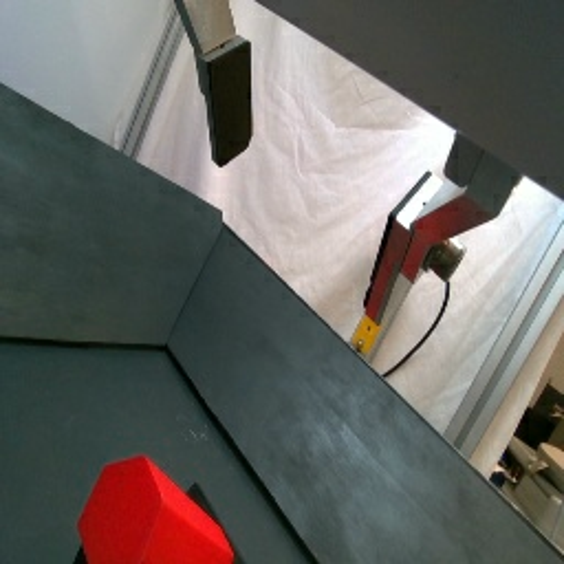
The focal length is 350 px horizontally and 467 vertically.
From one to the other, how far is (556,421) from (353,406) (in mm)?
4235

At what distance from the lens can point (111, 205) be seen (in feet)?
1.51

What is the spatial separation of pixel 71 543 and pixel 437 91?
307 mm

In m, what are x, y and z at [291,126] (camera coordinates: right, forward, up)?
(0.034, 0.714, 0.245)

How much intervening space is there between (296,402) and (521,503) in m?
0.95

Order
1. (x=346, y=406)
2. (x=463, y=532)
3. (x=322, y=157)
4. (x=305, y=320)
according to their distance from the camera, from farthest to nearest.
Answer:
(x=322, y=157) > (x=305, y=320) > (x=346, y=406) > (x=463, y=532)

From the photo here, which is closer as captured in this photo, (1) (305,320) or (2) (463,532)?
(2) (463,532)

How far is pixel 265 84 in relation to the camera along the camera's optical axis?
76.5cm

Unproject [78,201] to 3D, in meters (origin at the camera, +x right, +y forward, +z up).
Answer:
(-0.243, 0.422, 0.077)

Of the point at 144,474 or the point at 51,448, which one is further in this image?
the point at 51,448

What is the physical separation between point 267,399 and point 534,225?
17.08 inches

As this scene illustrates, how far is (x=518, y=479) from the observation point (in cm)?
106.1

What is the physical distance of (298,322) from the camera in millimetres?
542

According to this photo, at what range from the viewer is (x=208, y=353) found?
0.51 metres

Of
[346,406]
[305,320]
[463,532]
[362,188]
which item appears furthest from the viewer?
[362,188]

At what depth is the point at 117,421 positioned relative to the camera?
36.1 centimetres

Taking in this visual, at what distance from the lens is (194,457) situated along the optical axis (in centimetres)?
39.3

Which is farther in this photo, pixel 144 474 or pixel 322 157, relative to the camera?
pixel 322 157

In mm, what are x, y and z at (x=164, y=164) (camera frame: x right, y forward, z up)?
(-293, 906, 237)

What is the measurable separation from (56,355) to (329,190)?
0.48m

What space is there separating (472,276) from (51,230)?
1.919 ft

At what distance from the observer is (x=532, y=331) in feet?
1.52

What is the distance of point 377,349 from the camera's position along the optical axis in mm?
593
